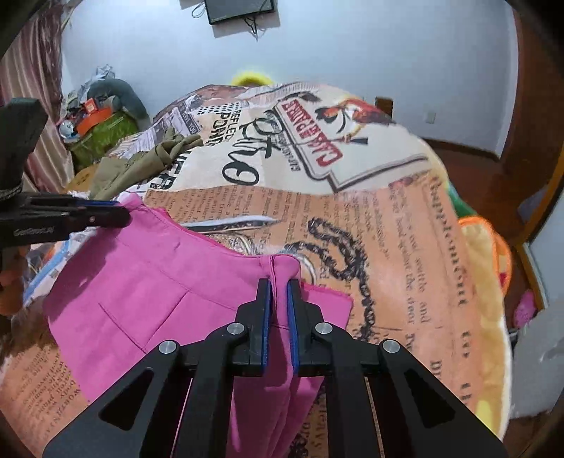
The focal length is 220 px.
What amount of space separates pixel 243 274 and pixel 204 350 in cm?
7.9

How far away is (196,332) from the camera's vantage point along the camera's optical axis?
4.74 inches

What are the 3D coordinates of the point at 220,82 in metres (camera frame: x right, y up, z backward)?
(-0.369, 1.026, -1.165)

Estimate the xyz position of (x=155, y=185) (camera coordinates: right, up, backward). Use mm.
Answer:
(-192, 78, -305)

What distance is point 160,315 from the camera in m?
0.128

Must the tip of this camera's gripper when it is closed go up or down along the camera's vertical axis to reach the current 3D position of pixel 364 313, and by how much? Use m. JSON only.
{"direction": "down", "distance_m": 0.023}

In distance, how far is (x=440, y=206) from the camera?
186 mm

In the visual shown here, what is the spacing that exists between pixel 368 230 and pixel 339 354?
0.161 m

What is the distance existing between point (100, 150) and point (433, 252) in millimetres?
1777

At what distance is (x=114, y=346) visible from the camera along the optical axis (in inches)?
4.27

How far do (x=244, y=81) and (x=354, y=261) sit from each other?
1.421 meters

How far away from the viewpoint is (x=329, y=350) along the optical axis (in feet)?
0.226

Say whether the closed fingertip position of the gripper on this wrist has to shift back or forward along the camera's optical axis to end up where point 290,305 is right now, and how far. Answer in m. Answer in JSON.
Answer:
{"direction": "back", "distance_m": 0.028}

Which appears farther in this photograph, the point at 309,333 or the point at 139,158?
the point at 139,158

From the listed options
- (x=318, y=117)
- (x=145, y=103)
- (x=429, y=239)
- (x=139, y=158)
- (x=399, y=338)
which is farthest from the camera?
(x=145, y=103)

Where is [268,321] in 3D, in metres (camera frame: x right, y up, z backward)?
(-0.003, -0.036, -0.085)

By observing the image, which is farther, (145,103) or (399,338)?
(145,103)

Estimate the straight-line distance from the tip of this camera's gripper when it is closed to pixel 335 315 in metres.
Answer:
0.046

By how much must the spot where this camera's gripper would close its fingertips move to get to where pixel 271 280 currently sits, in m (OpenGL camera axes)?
(-0.004, 0.007, -0.006)

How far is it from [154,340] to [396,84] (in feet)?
5.431

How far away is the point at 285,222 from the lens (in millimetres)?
219

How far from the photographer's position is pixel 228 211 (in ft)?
0.807

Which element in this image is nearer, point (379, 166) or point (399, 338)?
point (399, 338)

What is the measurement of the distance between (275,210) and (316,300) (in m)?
0.121

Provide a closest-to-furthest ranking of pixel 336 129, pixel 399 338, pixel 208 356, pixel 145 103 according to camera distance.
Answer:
1. pixel 208 356
2. pixel 399 338
3. pixel 336 129
4. pixel 145 103

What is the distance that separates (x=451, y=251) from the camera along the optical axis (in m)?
0.156

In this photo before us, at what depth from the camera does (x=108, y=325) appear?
0.394ft
